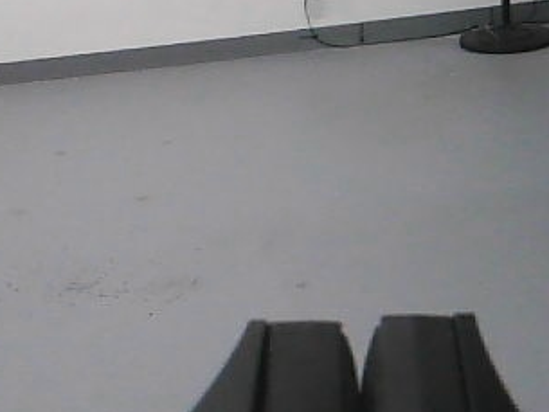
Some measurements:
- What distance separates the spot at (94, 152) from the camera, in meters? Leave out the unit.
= 2.934
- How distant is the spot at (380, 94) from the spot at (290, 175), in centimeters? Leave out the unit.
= 73.3
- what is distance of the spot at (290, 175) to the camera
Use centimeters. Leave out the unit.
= 256.1
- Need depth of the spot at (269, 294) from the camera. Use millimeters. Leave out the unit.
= 1975
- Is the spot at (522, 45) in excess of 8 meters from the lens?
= no
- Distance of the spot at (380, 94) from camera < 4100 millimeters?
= yes
